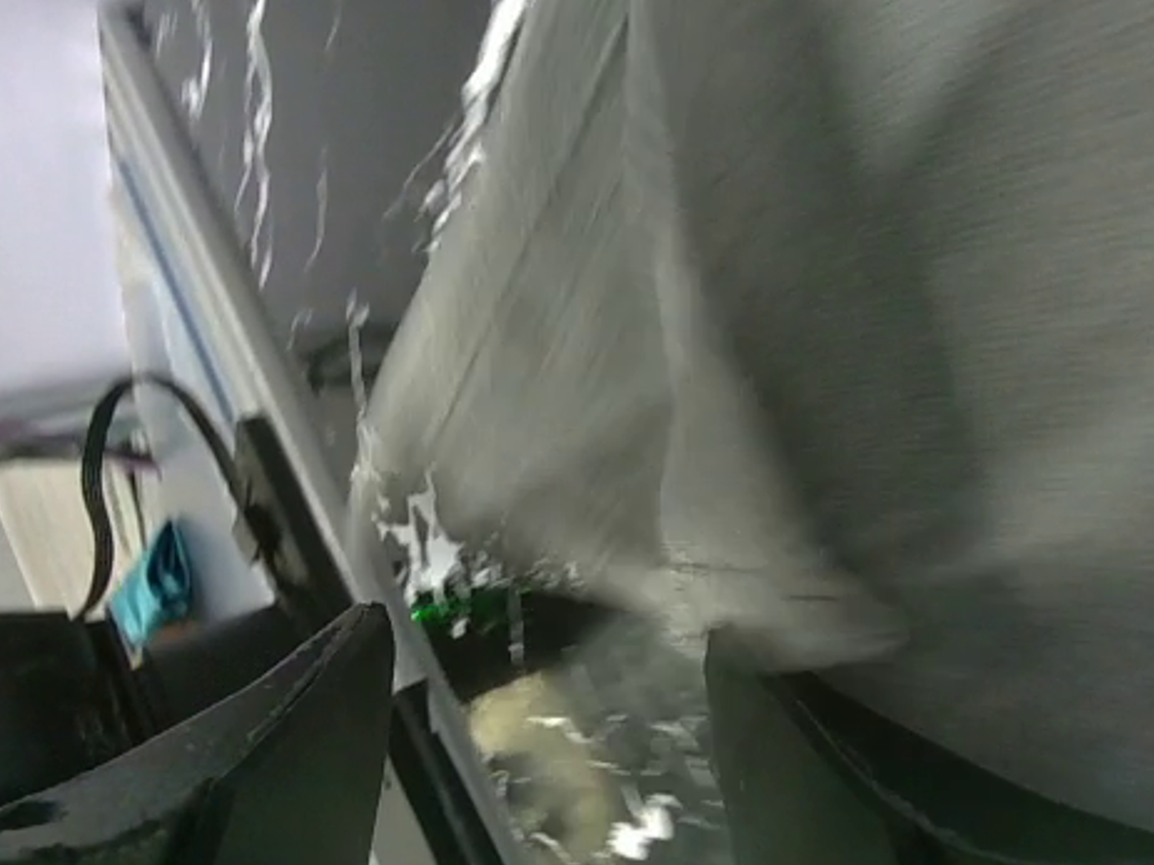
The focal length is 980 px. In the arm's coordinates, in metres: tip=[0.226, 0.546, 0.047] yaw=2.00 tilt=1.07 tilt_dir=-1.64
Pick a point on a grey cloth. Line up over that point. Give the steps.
Grey cloth: at (876, 315)
Going straight down, the gripper lands at: (682, 580)
Gap right in the picture ≈ 0.031 m
Gap up in the picture ≈ 0.052 m
Picture right, in the arm's axes = (cos(yaw), sin(yaw)) = (cos(2.00), sin(2.00)) = (-0.416, 0.909)
Picture up, in the arm's axes = (-sin(yaw), cos(yaw)) = (-0.909, -0.416)
Move = gap right × picture right + gap up × picture up = 0.031 × (-0.416, 0.909) + 0.052 × (-0.909, -0.416) = (-0.060, 0.007) m
Goal = tip + move = (0.226, 0.546) + (-0.060, 0.007) = (0.166, 0.553) m
Length of the move = √((-0.060)² + 0.007²) = 0.060 m
Lined up before the move (within 0.02 m)? 0.060 ≥ 0.02, so no
